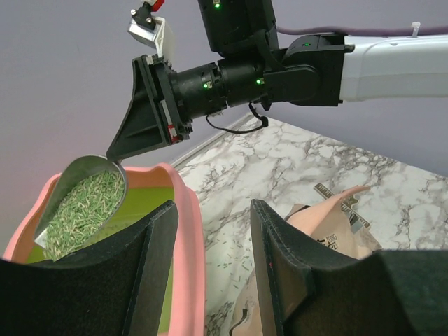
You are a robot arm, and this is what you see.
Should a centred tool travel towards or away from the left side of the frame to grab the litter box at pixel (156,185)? Towards
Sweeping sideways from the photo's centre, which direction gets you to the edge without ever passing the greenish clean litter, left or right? Right
